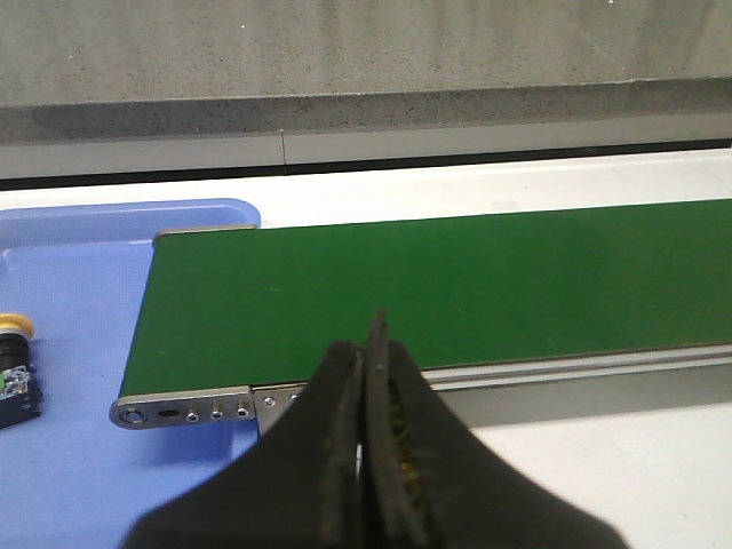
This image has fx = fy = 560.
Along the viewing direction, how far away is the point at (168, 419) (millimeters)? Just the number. 333
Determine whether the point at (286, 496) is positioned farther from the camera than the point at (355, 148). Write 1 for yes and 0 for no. 0
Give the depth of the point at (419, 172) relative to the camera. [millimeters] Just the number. 627
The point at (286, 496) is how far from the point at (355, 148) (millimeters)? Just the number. 582
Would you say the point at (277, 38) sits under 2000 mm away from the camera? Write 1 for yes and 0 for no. 1
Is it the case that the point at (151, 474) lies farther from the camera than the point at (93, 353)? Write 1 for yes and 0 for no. 0
